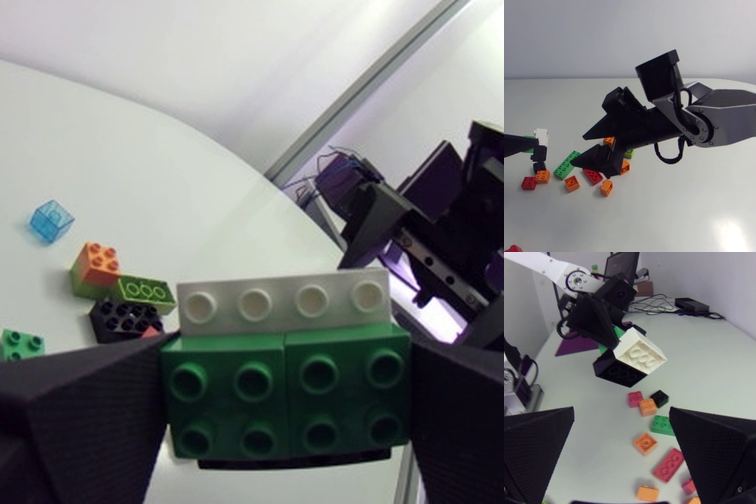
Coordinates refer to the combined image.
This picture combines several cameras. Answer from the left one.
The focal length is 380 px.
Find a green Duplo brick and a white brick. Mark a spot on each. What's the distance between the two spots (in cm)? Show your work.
Green Duplo brick: pixel (277, 403), depth: about 9.5 cm
White brick: pixel (286, 303), depth: about 11.3 cm
Difference in the image plane: about 2.5 cm
Depth difference = 11.3 - 9.5 = 1.8 cm
Straight-line distance = sqrt(difference in the image plane^2 + depth difference^2) = sqrt(2.5^2 + 1.8^2) = 3.1 cm
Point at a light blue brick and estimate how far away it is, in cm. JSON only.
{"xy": [52, 219], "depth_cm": 30.8}
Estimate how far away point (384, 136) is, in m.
2.262
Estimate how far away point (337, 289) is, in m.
0.114
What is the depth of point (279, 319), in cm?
11.2
